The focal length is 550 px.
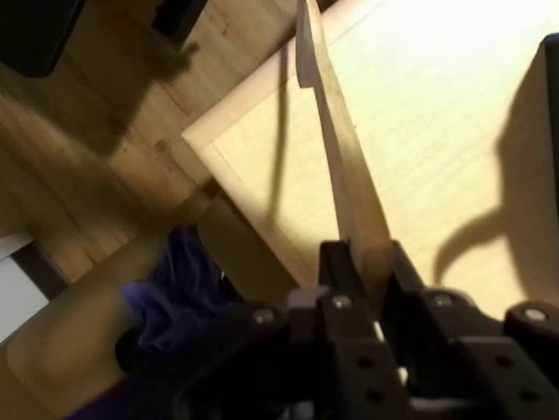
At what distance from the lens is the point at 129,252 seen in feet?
3.195

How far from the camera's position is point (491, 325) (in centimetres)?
12.1

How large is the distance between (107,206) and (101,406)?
1.383 meters

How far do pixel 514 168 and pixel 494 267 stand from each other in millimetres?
93

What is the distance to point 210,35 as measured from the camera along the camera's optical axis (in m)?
1.292

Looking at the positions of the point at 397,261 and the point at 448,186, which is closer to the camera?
the point at 397,261

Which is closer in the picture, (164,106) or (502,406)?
(502,406)

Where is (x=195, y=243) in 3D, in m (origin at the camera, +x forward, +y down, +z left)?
(0.818, 0.050, 0.125)

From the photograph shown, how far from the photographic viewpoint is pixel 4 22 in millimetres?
554

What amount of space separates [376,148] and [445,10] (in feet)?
0.419

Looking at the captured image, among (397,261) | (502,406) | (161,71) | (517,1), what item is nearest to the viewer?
(502,406)

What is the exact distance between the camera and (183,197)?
138.6 cm

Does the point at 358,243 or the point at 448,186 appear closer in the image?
the point at 358,243

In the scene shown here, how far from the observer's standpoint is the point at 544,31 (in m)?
0.470

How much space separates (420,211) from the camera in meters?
0.517

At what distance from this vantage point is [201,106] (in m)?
1.335

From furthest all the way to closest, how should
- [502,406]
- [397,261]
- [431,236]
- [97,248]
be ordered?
[97,248] → [431,236] → [397,261] → [502,406]

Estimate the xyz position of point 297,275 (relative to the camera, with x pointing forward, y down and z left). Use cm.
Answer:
(54.9, 6.5, -1.8)

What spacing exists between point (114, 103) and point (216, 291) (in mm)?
745

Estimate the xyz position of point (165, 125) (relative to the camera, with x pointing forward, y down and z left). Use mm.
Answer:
(1351, -206, 280)

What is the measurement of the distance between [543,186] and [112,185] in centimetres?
111.2

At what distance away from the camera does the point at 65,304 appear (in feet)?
3.295

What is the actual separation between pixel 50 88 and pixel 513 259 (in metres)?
1.190
